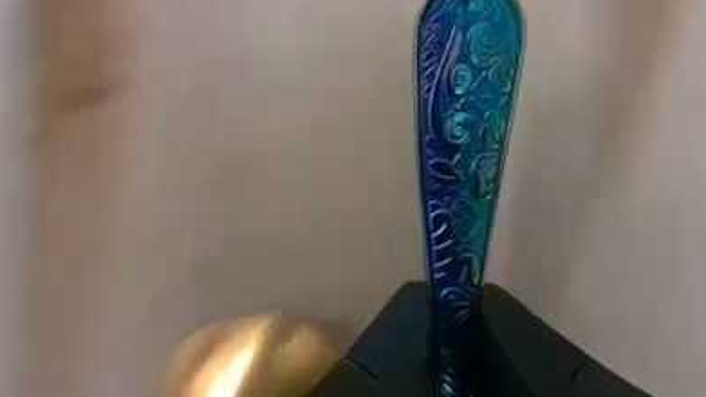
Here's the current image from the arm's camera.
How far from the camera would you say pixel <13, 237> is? 100 mm
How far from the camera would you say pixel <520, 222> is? 108 mm
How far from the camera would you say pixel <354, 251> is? 105 mm
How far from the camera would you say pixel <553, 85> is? 105 mm
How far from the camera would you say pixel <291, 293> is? 105 mm
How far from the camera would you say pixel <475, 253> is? 87 mm
